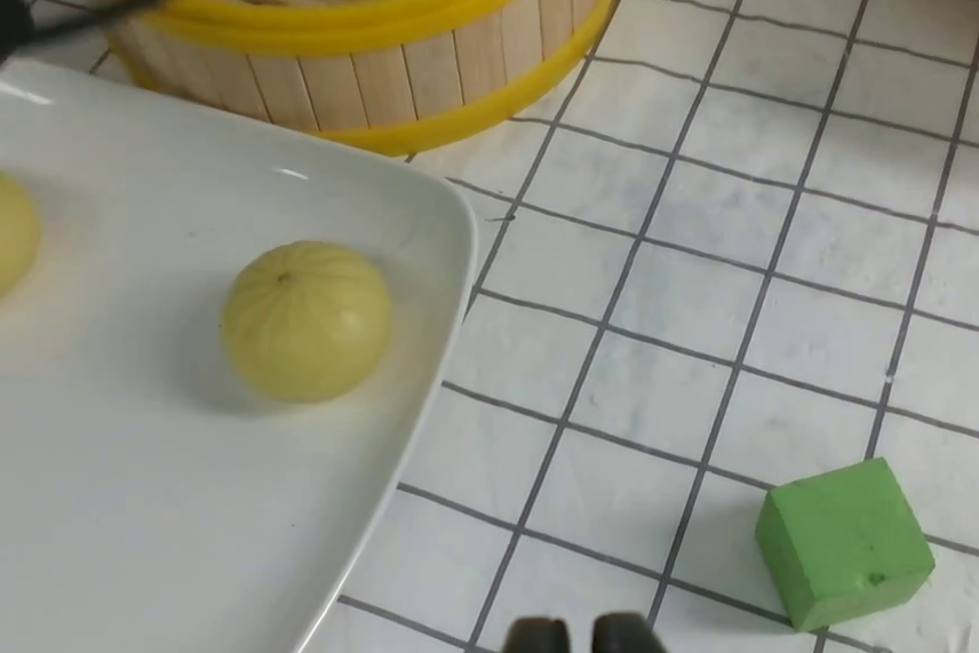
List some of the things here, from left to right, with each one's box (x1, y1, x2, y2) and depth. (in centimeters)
1. yellow round object: [221, 241, 391, 403], 31.3 cm
2. green cube: [756, 459, 934, 631], 28.0 cm

